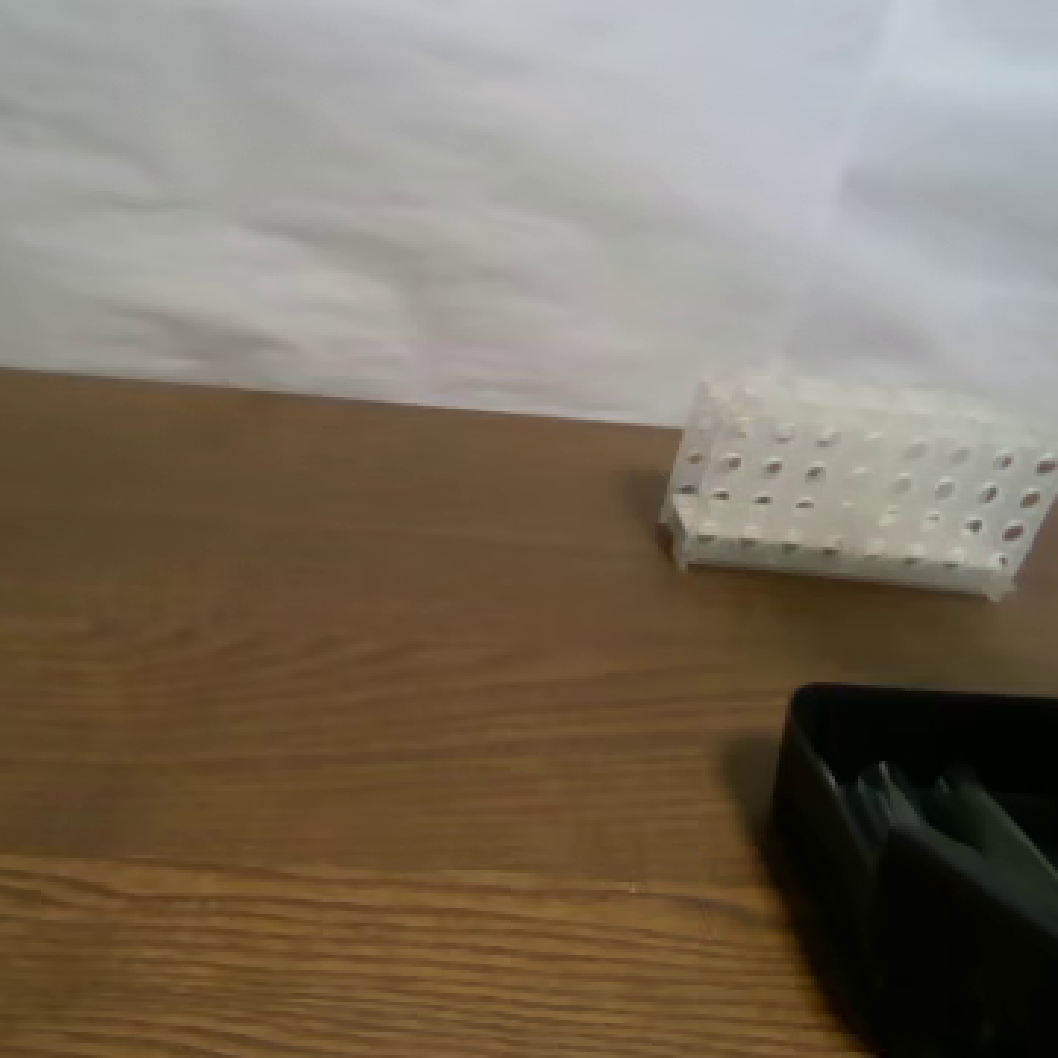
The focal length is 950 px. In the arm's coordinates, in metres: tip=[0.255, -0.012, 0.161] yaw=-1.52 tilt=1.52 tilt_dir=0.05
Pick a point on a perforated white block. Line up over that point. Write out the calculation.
Perforated white block: pixel (865, 483)
Where the gripper would land: below the image
Gap right in the image ≈ 0.231 m
Gap up in the image ≈ 0.359 m
Image right, in the arm's axes = (cos(yaw), sin(yaw)) = (cos(-1.52), sin(-1.52)) = (0.051, -0.999)
Image up, in the arm's axes = (-sin(yaw), cos(yaw)) = (0.999, 0.051)
Move = gap right × image right + gap up × image up = 0.231 × (0.051, -0.999) + 0.359 × (0.999, 0.051) = (0.370, -0.212) m
New position = tip + move = (0.255, -0.012) + (0.370, -0.212) = (0.625, -0.224) m
Distance to move = √(0.370² + (-0.212)²) = 0.426 m
Lined up before moving (within 0.02 m)? 0.426 ≥ 0.02, so no
